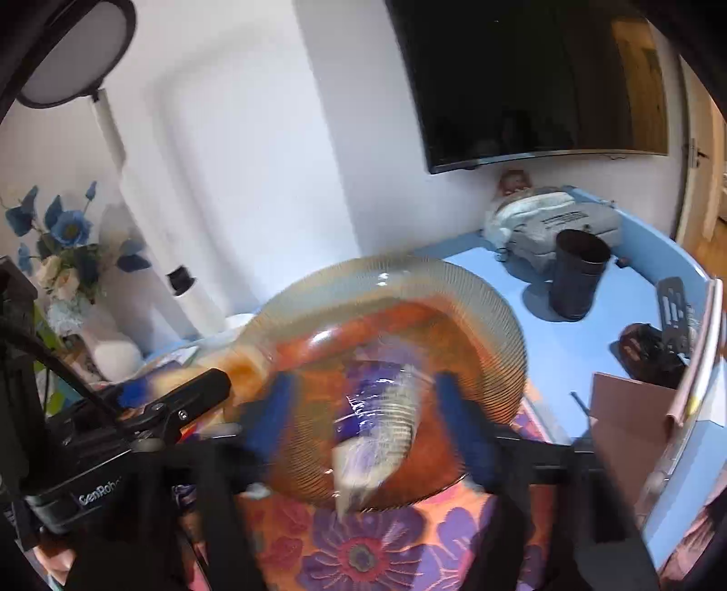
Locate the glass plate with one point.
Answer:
[477,291]

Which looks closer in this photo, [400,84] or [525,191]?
[400,84]

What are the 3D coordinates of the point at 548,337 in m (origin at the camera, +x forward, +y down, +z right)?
(0.268, 0.039, 0.215)

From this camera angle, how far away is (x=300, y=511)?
0.622 ft

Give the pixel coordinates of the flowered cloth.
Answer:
(363, 550)

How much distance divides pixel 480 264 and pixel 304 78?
0.369m

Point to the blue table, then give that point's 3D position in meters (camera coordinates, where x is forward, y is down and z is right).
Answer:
(568, 345), at (0.252, 0.048, 0.234)

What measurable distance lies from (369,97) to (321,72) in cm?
7.4

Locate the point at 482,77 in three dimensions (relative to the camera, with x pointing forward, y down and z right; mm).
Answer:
(229, -272, 145)

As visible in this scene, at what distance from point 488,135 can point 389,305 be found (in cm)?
24.9

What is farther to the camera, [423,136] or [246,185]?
[246,185]

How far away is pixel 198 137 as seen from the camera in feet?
0.905

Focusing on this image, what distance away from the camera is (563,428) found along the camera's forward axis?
0.618 ft

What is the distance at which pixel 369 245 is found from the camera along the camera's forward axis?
44.6cm

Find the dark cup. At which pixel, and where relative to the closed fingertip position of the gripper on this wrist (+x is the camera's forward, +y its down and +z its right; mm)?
(577, 272), offset (107, -70, 232)

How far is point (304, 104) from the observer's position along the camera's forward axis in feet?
0.961

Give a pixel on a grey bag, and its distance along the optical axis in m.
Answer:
[554, 222], 0.310 m

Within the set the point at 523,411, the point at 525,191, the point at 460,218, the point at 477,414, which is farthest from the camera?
the point at 460,218

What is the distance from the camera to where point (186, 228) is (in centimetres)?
34.4

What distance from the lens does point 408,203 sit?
41.7 centimetres

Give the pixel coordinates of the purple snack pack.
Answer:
(377,423)

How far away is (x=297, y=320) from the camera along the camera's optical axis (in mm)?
315

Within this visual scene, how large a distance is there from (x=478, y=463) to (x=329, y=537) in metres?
0.183
